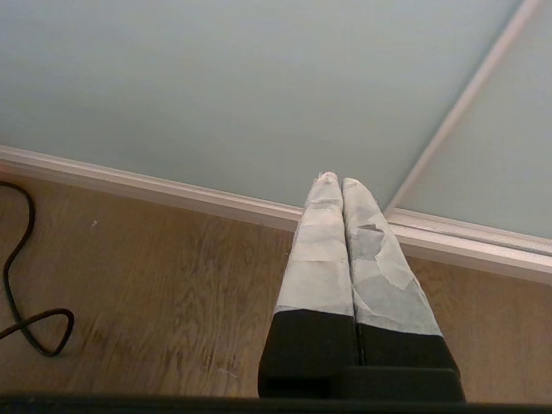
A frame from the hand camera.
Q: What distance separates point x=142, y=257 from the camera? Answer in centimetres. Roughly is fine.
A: 70 centimetres
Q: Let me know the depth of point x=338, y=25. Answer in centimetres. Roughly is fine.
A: 32 centimetres
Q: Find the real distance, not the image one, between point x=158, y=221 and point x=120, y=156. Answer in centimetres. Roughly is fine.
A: 15 centimetres
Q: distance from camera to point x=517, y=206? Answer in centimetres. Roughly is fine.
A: 50 centimetres
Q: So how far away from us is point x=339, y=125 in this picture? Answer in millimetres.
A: 433 millimetres
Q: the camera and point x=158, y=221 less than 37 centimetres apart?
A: no
